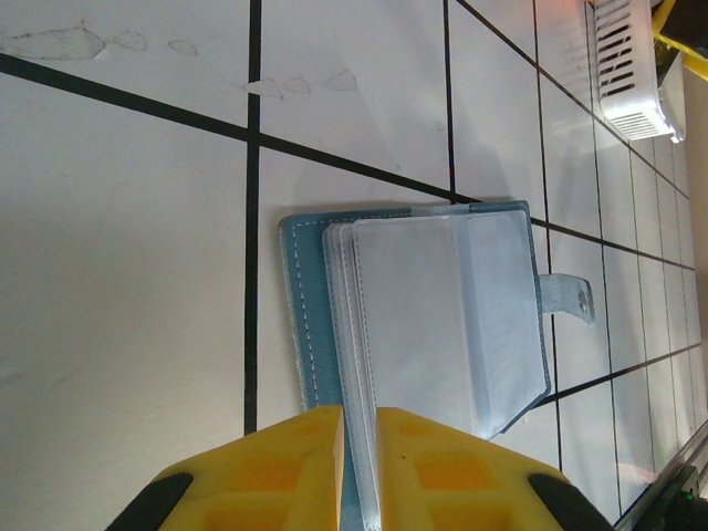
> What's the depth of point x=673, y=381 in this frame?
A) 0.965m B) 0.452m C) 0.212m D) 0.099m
B) 0.452m
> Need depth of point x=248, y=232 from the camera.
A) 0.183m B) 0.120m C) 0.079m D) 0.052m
B) 0.120m
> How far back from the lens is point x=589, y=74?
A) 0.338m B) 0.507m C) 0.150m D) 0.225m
A) 0.338m
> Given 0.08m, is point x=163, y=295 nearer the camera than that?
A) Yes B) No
B) No
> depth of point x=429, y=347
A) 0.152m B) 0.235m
A) 0.152m
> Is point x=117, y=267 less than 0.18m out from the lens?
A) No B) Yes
B) Yes
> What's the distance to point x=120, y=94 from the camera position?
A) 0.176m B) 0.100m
B) 0.100m
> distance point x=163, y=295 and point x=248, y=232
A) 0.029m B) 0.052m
A) 0.029m
